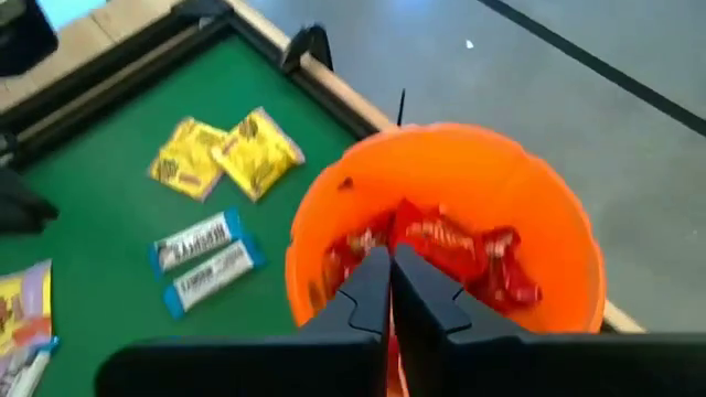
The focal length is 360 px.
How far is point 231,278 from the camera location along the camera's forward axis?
12.97 inches

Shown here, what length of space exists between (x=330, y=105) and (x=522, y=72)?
1.385 m

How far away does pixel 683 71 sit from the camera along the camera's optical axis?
4.831 feet

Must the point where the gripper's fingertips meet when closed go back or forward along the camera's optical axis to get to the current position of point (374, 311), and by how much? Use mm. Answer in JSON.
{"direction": "back", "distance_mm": 45}

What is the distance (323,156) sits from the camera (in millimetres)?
386

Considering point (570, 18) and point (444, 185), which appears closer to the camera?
point (444, 185)

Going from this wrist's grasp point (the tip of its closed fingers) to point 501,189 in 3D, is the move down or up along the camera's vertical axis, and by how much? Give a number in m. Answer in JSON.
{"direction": "up", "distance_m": 0.026}

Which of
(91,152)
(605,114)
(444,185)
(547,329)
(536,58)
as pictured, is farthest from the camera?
(536,58)

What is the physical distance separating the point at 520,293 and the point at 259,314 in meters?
0.220

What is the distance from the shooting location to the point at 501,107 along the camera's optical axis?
4.695ft

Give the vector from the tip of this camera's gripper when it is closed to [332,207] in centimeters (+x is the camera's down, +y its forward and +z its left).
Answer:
(-1.2, 14.1, 2.9)

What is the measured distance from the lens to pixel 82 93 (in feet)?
1.385

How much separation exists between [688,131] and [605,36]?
53.2 cm

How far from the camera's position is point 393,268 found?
3.42 inches

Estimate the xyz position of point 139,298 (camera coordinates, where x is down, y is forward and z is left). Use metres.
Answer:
(0.094, 0.333, 0.207)

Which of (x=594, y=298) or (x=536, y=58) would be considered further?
(x=536, y=58)

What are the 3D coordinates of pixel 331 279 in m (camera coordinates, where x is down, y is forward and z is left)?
(0.061, 0.272, 0.021)

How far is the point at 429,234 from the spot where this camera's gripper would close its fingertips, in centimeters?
18.0

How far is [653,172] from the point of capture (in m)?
1.294

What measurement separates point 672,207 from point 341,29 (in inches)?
58.67

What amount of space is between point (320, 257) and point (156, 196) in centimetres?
22.9

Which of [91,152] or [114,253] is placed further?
[91,152]

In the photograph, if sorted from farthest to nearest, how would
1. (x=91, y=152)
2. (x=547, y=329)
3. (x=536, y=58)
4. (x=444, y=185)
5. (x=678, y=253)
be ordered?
(x=536, y=58), (x=678, y=253), (x=91, y=152), (x=444, y=185), (x=547, y=329)

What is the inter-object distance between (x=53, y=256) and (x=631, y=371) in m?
0.462

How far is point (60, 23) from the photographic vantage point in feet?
1.596

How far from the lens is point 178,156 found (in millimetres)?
386

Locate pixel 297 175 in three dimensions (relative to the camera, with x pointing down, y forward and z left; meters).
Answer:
(-0.024, 0.378, 0.065)
